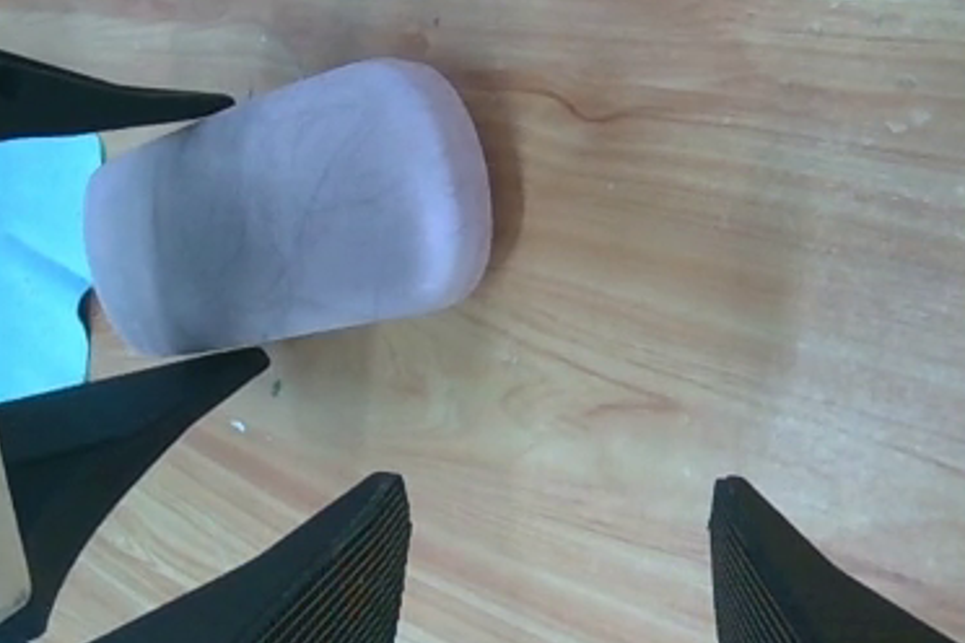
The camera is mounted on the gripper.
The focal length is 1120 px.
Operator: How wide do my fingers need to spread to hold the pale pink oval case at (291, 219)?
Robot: roughly 5.8 cm
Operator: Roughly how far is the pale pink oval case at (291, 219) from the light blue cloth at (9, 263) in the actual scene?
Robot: roughly 22.9 cm
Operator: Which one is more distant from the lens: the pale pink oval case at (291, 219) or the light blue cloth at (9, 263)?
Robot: the light blue cloth
